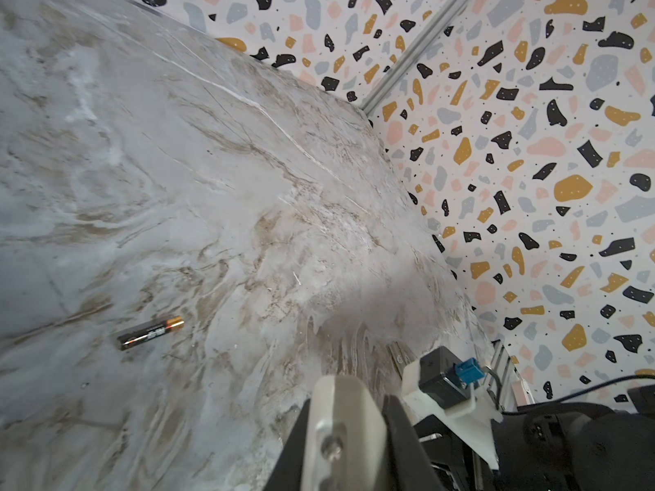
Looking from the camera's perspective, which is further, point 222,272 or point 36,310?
point 222,272

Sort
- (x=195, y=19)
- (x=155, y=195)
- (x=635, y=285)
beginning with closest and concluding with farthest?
1. (x=155, y=195)
2. (x=195, y=19)
3. (x=635, y=285)

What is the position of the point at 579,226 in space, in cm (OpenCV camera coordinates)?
(56.4, -4.0, 57.6)

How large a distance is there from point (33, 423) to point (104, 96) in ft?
0.908

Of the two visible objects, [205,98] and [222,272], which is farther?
[205,98]

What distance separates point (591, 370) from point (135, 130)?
3.060 feet

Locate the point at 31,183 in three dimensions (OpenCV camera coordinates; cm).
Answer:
(-22.3, -4.3, 23.0)

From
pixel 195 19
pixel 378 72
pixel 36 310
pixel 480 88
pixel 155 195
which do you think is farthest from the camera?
pixel 378 72

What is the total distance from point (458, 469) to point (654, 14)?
0.805 metres

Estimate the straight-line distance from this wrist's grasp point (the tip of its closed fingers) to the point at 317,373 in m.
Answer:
0.225

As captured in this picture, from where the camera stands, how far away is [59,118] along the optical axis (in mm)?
266

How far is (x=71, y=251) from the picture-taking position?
8.78 inches

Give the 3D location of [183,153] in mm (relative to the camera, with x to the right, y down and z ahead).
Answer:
(-161, -97, 331)

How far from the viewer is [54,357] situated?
190mm

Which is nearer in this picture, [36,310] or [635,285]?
[36,310]

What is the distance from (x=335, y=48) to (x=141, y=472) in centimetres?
73.1

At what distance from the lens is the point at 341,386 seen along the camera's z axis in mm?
73

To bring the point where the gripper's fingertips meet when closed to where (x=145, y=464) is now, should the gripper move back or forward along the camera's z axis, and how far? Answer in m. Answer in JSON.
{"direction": "forward", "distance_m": 0.097}

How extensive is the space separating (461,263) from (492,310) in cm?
13.9

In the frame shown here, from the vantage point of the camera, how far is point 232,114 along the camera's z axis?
1.375ft

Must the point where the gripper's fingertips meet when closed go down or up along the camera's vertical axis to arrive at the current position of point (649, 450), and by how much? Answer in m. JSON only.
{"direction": "down", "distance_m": 0.045}

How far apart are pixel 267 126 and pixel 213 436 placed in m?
0.402

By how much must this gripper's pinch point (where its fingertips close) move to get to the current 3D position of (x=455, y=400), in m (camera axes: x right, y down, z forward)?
(0.090, 0.054, 0.103)

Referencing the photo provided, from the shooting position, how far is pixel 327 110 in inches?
25.22

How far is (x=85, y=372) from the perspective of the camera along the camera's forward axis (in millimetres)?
195

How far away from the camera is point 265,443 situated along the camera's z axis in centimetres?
23.8

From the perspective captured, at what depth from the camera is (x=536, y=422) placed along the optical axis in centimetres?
20.4
